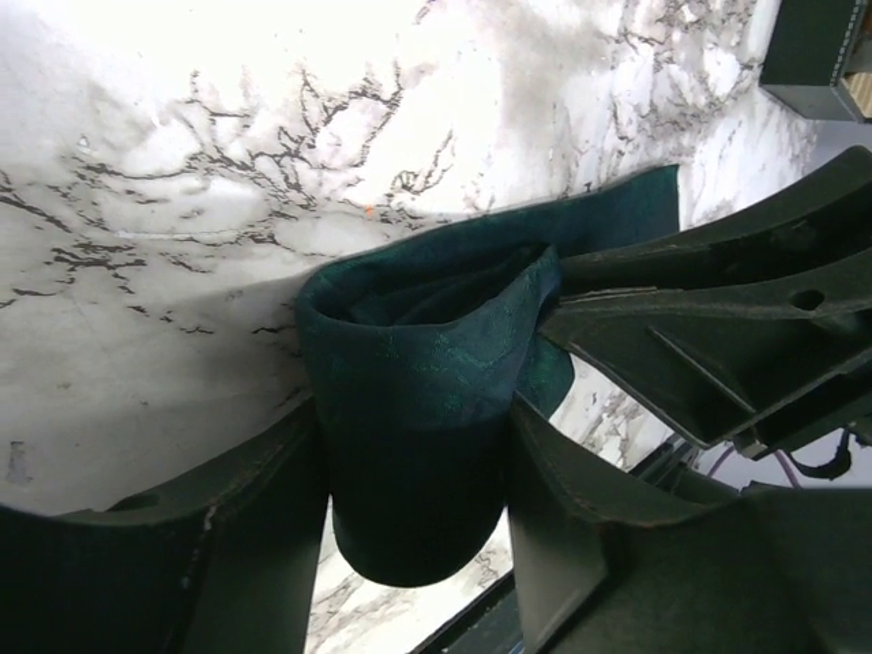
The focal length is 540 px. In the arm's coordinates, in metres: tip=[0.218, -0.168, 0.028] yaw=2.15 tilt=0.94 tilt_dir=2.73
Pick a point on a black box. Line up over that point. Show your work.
Black box: at (815, 33)
Spot straight below the gripper: (366, 377)
Error right in the picture ≈ 0.378 m
Error up in the picture ≈ 0.119 m
Picture right, in the arm's axes = (cos(yaw), sin(yaw)) = (cos(2.15), sin(2.15)) = (-0.547, 0.837)
Picture up, in the arm's axes = (-sin(yaw), cos(yaw)) = (-0.837, -0.547)
Move = error right × picture right + error up × picture up = 0.378 × (-0.547, 0.837) + 0.119 × (-0.837, -0.547) = (-0.306, 0.251) m
Goal = tip + move = (0.218, -0.168) + (-0.306, 0.251) = (-0.088, 0.083) m
Length of the move = √((-0.306)² + 0.251²) = 0.396 m
Lined up to begin with (within 0.02 m)? 0.396 ≥ 0.02, so no
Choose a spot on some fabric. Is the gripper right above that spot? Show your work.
Fabric: at (418, 339)
Spot straight below the gripper: (366, 377)
Error right in the picture ≈ -0.024 m (measured in the arm's xy plane; from this camera angle, the point appears right of the landing spot)
Error up in the picture ≈ 0.035 m
Picture right, in the arm's axes = (cos(yaw), sin(yaw)) = (cos(2.15), sin(2.15)) = (-0.547, 0.837)
Picture up, in the arm's axes = (-sin(yaw), cos(yaw)) = (-0.837, -0.547)
Move = error right × picture right + error up × picture up = -0.024 × (-0.547, 0.837) + 0.035 × (-0.837, -0.547) = (-0.016, -0.039) m
Goal = tip + move = (0.218, -0.168) + (-0.016, -0.039) = (0.202, -0.207) m
Length of the move = √((-0.016)² + (-0.039)²) = 0.042 m
Lined up (within 0.02 m)? 0.042 ≥ 0.02, so no
